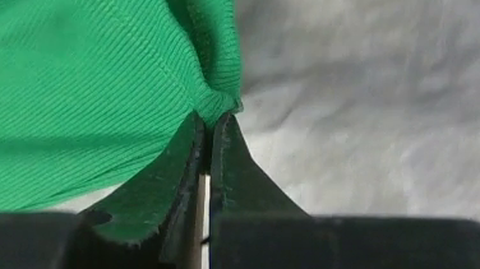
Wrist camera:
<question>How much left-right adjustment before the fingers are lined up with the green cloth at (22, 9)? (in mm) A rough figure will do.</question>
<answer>67 millimeters left</answer>
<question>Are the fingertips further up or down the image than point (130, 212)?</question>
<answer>up</answer>
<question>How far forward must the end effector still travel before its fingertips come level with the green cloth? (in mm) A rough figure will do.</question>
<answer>44 millimeters</answer>
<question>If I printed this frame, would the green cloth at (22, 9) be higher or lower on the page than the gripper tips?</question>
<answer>higher</answer>
